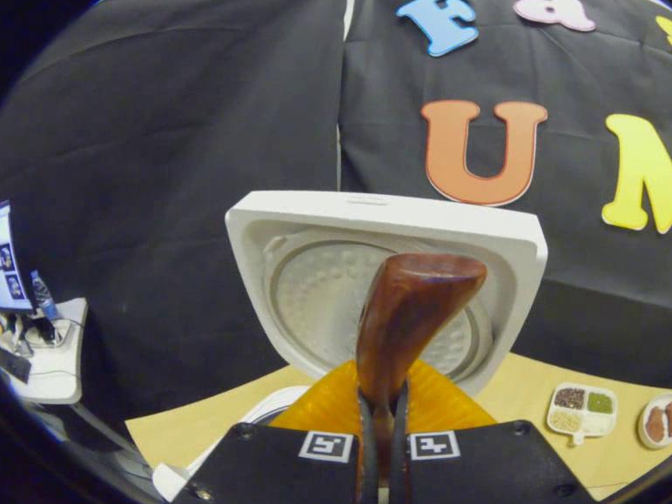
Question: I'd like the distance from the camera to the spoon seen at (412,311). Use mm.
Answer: 76 millimeters.

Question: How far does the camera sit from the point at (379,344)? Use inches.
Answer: 3.4 inches.

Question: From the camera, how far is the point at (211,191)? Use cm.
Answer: 80.5 centimeters.

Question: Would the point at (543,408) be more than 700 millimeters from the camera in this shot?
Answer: Nope.

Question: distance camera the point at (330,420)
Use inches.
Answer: 3.3 inches.

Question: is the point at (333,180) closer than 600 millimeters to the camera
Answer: Nope.

